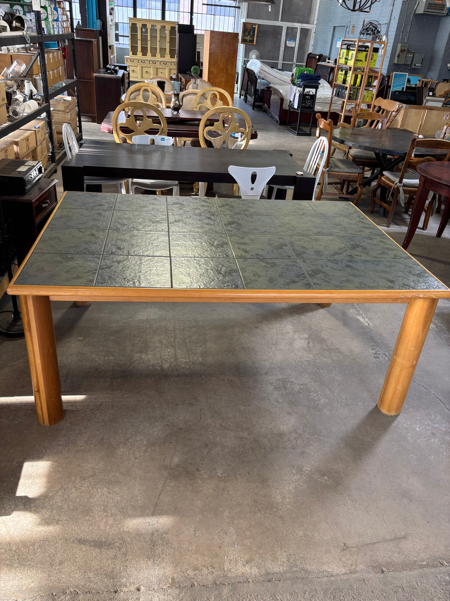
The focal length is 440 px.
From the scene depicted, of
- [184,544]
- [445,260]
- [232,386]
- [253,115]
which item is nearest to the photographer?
[184,544]

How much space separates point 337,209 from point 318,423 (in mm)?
1332

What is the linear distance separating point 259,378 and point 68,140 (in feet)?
8.34

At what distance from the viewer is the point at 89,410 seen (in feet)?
6.73

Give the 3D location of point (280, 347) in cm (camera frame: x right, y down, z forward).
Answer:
(33, 28, 262)

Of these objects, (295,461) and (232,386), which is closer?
(295,461)

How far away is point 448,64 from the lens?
10070 millimetres

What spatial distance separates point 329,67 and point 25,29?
32.7ft

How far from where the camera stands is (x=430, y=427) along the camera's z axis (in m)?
2.13

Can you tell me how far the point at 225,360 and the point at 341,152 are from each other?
20.3 ft

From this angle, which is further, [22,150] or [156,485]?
[22,150]

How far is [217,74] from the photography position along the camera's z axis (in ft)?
23.5

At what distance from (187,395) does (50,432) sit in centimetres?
65

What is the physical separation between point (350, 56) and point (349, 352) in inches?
289

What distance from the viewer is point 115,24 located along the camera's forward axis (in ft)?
42.2

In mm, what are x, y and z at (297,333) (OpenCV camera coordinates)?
(457, 210, 2766)

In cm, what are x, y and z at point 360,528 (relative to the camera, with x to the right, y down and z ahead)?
(51, 85, 164)

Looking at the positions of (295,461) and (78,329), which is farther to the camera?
(78,329)

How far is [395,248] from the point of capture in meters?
2.21

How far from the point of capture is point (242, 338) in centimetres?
267

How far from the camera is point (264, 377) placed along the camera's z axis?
237 cm

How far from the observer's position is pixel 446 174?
3580 mm

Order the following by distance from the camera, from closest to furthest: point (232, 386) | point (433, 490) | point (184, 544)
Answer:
1. point (184, 544)
2. point (433, 490)
3. point (232, 386)
